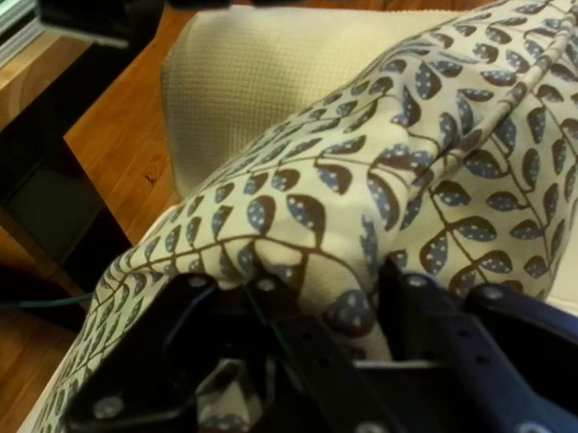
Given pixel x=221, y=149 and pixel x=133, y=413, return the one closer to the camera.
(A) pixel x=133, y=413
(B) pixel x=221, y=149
(A)
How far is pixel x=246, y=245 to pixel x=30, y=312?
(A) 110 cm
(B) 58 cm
(A)
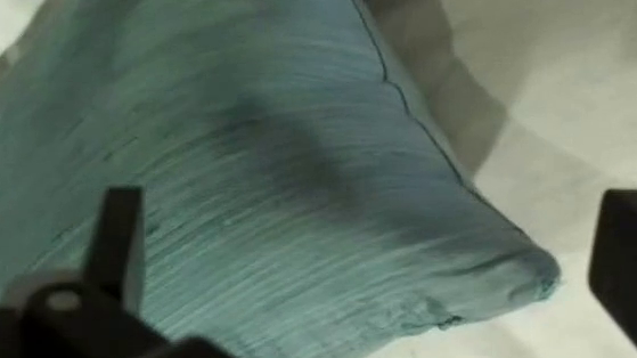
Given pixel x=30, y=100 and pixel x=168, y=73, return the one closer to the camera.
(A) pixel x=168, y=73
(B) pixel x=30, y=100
(A)
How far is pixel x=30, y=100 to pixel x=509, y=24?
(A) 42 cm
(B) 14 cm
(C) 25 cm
(C)
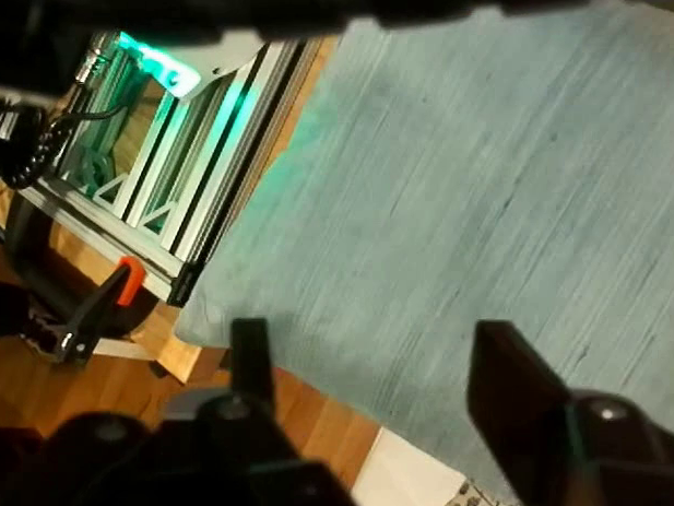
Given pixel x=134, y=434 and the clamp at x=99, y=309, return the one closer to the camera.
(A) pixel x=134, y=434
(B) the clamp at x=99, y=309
(A)
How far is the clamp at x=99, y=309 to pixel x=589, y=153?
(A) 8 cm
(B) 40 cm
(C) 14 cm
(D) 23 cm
(B)
